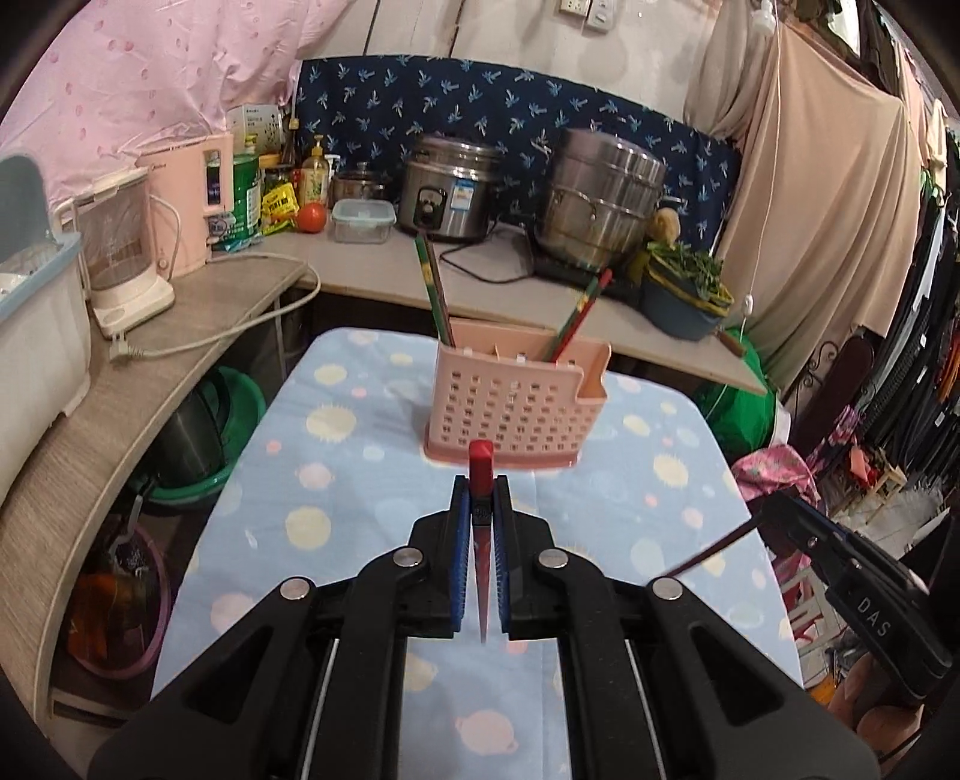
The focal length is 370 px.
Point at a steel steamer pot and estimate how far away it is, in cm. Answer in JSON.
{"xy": [601, 196], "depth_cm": 68.2}
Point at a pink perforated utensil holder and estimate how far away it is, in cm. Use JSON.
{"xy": [538, 413], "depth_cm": 37.1}
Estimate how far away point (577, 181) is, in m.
0.689
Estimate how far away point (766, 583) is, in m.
0.326
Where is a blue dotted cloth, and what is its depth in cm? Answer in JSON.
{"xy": [331, 483], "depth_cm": 35.1}
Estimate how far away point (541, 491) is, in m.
0.398
